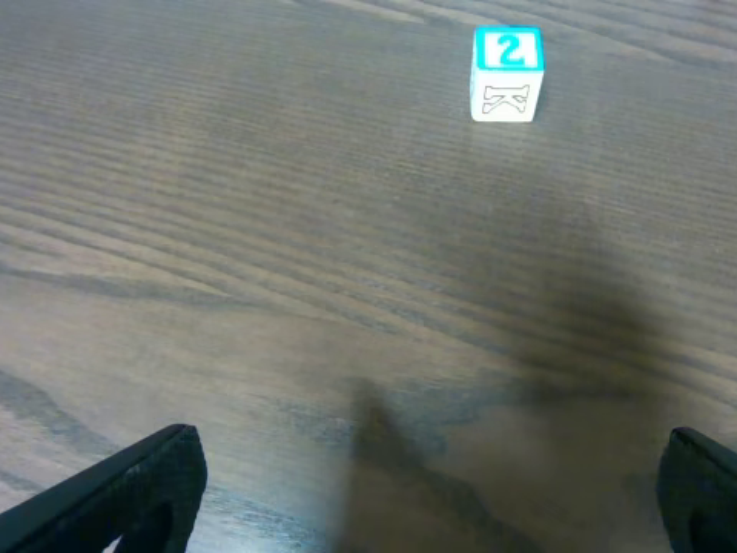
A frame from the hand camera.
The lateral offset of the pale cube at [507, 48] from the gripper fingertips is 0.035 m right.
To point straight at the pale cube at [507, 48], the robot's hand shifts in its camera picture up.
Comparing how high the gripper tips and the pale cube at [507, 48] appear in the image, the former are lower.
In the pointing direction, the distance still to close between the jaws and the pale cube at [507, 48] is 0.169 m.
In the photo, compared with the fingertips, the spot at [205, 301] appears higher.
